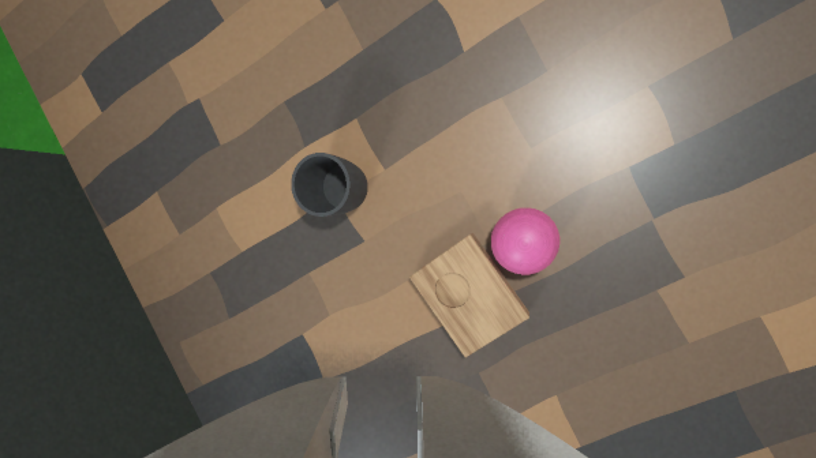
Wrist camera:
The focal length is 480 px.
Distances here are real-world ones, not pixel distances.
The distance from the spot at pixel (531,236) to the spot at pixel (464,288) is 6.4 cm.
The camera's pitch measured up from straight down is 14°.
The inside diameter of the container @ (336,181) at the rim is 3.7 cm.
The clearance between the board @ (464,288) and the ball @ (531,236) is 0.6 cm.
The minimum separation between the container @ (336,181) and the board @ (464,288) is 6.2 cm.
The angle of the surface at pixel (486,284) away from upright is 90°.
